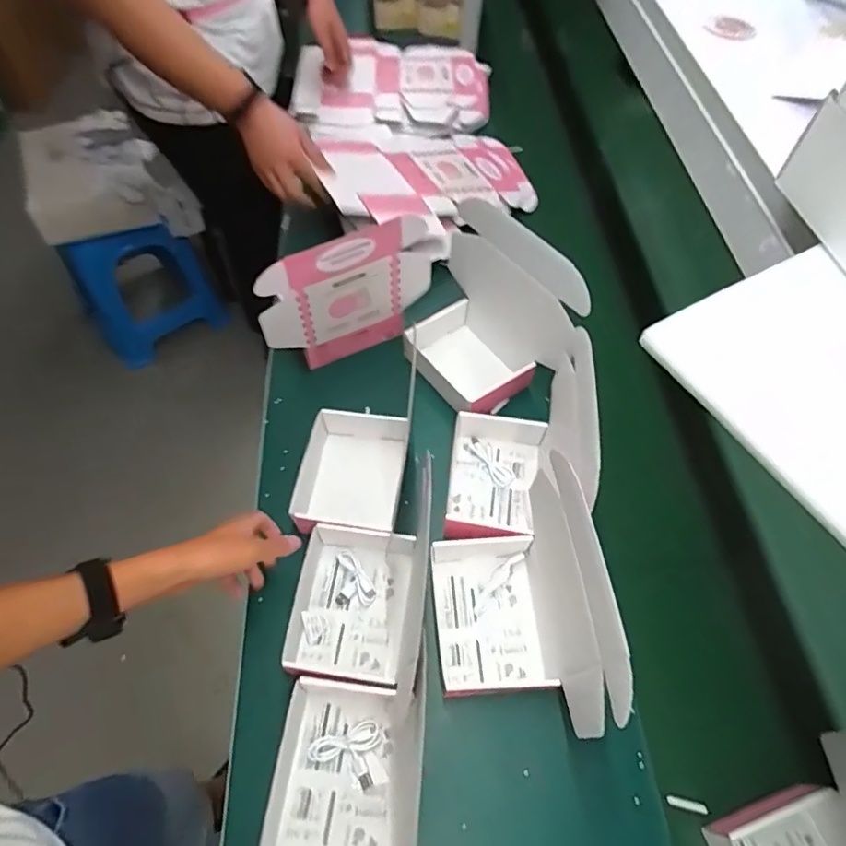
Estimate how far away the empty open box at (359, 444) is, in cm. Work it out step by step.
Opposite edges: (413, 344), (380, 532)
Actual size ≈ 25.6 cm
Apparent size = √((413 - 380)² + (532 - 344)²) = 191 px
Focal length ≈ 530 px
Distance from the camera = focal length × actual size / apparent size = 530 × 25.6 / 191 = 71.0 cm
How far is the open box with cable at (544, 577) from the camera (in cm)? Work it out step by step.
Opposite edges: (551, 450), (621, 728)
Actual size ≈ 29.6 cm
Apparent size = √((621 - 551)² + (728 - 450)²) = 287 px
Distance from the camera = focal length × actual size / apparent size = 530 × 29.6 / 287 = 54.7 cm
